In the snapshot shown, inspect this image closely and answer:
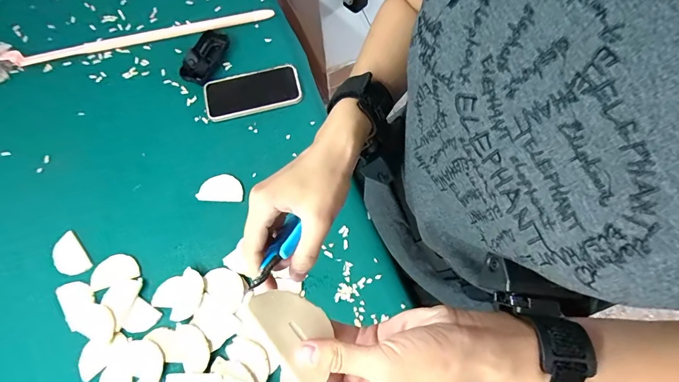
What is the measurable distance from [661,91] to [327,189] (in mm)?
185

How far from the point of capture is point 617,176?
14.8 cm

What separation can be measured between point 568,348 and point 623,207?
0.115 meters

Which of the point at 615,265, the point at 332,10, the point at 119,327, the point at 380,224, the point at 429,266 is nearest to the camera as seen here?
the point at 615,265

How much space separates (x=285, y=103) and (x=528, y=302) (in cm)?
47.1

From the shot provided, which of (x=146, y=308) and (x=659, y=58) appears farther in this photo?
(x=146, y=308)

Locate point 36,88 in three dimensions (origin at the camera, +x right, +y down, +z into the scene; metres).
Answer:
(-0.544, -0.185, 0.610)

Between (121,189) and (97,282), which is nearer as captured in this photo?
(97,282)

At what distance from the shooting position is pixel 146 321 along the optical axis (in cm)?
47.8

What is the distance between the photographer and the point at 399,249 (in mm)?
389

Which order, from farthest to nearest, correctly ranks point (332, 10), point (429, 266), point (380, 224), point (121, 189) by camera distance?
point (332, 10), point (121, 189), point (380, 224), point (429, 266)

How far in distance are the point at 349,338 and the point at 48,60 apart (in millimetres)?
749

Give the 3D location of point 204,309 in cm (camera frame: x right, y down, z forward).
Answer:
(-18.5, 16.4, 46.8)

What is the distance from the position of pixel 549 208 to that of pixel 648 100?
61mm

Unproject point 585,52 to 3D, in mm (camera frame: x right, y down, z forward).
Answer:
(105, -59, 146)

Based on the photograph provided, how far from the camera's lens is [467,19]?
0.185m

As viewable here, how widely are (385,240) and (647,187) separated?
11.31 inches

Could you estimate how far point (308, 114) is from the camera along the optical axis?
0.579 metres

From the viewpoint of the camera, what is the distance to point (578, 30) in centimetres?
14.6

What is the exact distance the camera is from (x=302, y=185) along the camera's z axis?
254 mm

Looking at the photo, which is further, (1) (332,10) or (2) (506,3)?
(1) (332,10)

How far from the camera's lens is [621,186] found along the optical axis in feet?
0.485

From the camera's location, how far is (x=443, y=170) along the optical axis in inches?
9.47
